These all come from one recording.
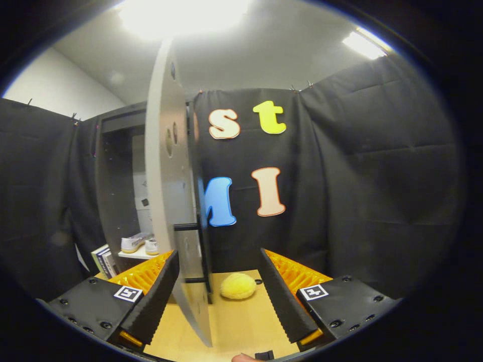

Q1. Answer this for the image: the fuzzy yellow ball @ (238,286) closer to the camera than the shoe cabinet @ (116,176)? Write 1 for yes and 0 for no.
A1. 1

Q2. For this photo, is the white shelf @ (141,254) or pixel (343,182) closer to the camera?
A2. the white shelf @ (141,254)

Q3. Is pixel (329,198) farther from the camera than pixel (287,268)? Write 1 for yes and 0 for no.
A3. 1

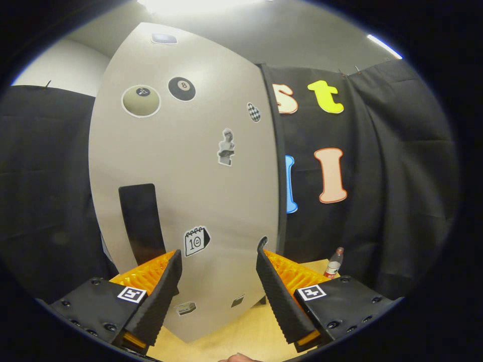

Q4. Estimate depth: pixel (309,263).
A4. 675 millimetres

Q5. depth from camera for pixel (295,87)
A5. 660 millimetres

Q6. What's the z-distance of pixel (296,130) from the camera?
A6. 669 millimetres

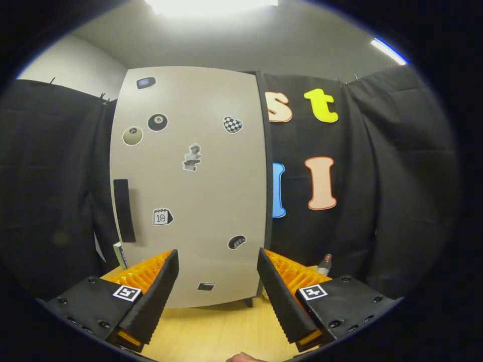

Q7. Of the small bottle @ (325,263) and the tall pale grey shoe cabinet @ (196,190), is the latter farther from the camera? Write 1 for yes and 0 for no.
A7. 0

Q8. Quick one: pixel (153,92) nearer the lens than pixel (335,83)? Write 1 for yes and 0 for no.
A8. 1

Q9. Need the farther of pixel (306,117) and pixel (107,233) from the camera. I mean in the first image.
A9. pixel (306,117)

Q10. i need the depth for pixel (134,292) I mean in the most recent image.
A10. 55 millimetres

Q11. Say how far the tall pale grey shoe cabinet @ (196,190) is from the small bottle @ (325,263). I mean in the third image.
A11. 609 millimetres

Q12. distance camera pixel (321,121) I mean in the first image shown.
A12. 830 millimetres

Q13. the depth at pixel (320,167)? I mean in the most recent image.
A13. 703 millimetres

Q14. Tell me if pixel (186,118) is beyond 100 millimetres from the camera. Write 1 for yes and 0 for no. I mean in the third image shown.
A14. 1

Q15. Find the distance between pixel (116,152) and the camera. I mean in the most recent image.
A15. 225 millimetres

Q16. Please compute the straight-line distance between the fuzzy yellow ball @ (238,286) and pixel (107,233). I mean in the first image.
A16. 514 millimetres

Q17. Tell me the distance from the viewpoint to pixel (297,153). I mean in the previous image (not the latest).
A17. 672 millimetres

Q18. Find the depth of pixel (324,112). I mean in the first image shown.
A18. 806 millimetres

